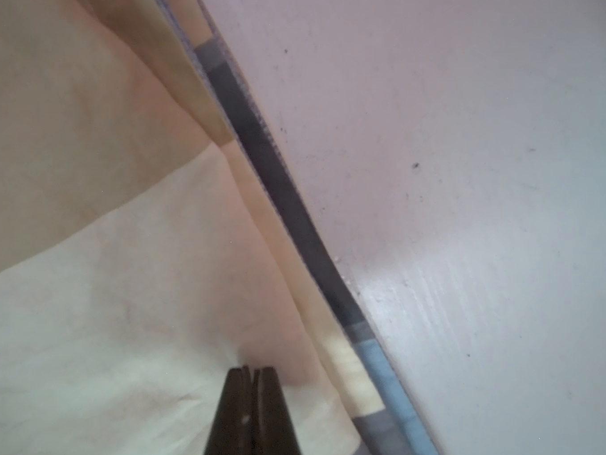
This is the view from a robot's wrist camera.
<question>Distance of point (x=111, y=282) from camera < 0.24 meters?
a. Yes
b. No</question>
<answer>a.</answer>
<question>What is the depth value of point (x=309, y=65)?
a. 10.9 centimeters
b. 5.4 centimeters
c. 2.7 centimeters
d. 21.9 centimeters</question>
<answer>a.</answer>
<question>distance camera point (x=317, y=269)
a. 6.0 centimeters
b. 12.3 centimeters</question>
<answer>b.</answer>
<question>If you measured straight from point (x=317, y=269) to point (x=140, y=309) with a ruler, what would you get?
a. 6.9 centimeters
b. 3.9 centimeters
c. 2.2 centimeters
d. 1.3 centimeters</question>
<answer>a.</answer>
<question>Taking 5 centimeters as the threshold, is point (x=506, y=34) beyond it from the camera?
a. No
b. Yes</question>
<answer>b.</answer>
